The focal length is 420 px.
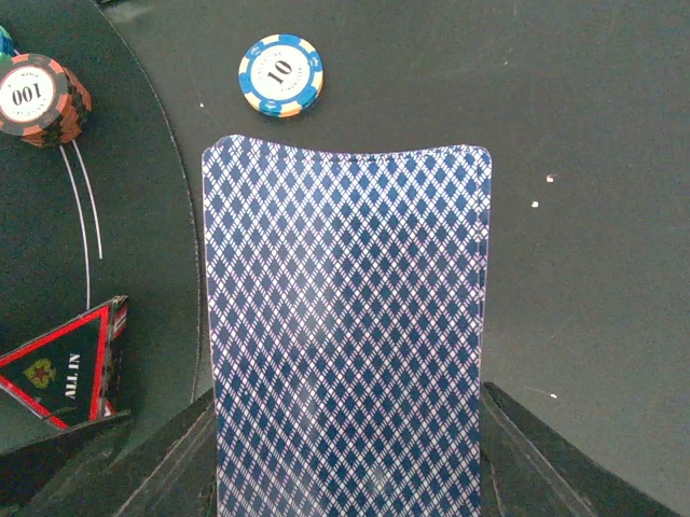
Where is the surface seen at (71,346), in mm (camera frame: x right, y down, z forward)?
(-115, 37, 178)

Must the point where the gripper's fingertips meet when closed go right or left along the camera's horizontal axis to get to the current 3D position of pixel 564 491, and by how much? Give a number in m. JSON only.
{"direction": "right", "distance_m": 0.027}

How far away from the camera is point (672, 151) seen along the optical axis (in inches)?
7.37

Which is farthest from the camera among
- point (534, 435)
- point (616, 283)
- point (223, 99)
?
point (223, 99)

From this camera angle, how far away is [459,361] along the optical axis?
0.083 metres

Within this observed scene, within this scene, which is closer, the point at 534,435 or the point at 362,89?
the point at 534,435

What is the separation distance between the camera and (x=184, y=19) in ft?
0.690

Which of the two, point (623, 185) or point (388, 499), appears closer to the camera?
point (388, 499)

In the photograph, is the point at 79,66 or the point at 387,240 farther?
the point at 79,66

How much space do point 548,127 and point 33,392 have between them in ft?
0.833

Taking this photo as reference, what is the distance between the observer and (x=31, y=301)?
0.634ft

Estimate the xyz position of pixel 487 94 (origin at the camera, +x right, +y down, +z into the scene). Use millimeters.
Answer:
(69, -77, 196)

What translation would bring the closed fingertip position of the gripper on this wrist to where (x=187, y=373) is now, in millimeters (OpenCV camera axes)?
(-70, 17, 89)

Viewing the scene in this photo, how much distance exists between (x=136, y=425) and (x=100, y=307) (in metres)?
0.054

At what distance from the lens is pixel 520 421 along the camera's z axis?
0.235 feet

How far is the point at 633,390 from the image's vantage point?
0.571ft

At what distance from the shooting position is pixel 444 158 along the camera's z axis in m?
0.085

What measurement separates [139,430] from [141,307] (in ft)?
0.175

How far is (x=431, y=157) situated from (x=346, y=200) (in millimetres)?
19

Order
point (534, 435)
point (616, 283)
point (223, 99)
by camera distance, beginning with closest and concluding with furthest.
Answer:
point (534, 435) < point (616, 283) < point (223, 99)

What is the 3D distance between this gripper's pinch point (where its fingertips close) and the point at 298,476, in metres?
0.020

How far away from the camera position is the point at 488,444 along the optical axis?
0.080m

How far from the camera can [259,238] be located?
8.2 cm

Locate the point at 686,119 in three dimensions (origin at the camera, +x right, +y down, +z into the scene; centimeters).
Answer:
(15.7, -6.4, 18.9)

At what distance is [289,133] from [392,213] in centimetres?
13.0

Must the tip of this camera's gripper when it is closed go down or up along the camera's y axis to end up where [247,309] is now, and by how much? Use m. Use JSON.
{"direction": "up", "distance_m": 0.024}

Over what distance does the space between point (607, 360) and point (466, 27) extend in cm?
16.5
